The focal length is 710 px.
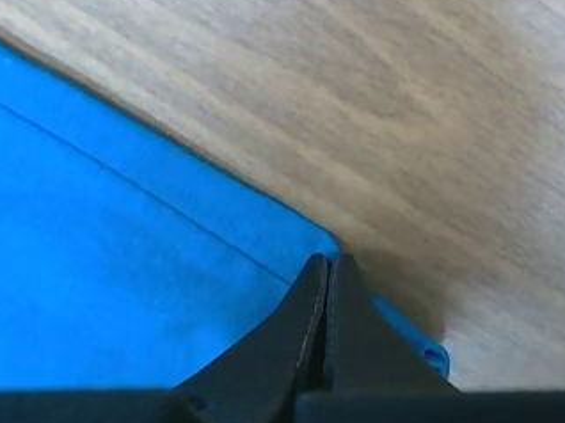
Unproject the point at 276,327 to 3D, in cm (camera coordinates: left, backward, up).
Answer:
(0.1, -10.5, -1.7)

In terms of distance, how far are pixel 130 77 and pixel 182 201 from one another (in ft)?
0.093

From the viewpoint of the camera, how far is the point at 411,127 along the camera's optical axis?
0.471 ft

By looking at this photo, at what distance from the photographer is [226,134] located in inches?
5.95

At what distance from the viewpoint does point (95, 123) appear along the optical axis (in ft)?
0.503

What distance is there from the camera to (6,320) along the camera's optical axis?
17.2cm

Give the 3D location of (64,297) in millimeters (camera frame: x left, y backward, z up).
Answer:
(49, -168, -20)

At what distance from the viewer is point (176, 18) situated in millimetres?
146

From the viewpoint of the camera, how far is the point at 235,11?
14.3 centimetres

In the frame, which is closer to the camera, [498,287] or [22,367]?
[498,287]

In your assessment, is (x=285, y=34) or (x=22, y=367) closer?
(x=285, y=34)

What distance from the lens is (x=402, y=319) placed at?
156mm

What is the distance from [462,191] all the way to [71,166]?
0.277ft

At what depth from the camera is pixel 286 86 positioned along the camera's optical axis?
0.146 meters

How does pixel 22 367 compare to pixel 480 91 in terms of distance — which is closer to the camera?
pixel 480 91

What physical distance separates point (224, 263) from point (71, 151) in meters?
0.041

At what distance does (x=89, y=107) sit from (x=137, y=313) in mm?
48

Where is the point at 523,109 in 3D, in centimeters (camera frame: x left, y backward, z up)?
(-4.9, -13.8, 2.1)

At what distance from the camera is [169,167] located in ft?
0.504

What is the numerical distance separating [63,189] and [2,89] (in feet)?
0.080
